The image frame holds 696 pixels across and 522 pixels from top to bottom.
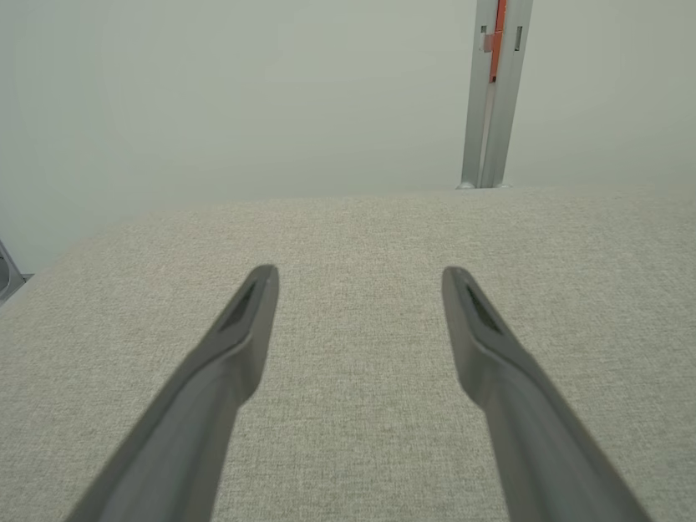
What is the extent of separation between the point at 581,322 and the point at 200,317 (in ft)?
0.854

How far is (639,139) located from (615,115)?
2.69 inches

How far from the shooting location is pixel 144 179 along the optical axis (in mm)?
773

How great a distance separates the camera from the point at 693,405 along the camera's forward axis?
0.696 feet

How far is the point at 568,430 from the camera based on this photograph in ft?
0.201

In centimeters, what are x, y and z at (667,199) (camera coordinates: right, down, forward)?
(32.8, -6.4, 41.1)

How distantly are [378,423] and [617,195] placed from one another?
0.373 m

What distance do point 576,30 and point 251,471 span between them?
2.398ft

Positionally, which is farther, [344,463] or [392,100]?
[392,100]

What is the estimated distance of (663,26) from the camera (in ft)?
1.972

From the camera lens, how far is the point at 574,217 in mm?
381

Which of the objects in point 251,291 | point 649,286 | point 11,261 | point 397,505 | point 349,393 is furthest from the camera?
point 11,261

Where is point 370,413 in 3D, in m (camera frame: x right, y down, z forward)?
(0.013, 0.083, 0.224)

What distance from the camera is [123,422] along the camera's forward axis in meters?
0.230

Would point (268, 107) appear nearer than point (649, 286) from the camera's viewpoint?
No

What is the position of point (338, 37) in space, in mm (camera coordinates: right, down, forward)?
(-14, -352, 633)

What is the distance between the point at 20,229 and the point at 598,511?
106.7cm

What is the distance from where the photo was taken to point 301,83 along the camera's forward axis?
0.673 metres

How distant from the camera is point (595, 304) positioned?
27.6cm

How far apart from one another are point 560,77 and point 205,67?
0.576 m

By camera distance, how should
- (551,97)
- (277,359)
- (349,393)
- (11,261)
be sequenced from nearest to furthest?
(349,393) → (277,359) → (551,97) → (11,261)

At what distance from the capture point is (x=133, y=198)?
79.4 cm

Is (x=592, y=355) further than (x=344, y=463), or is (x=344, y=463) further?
(x=592, y=355)
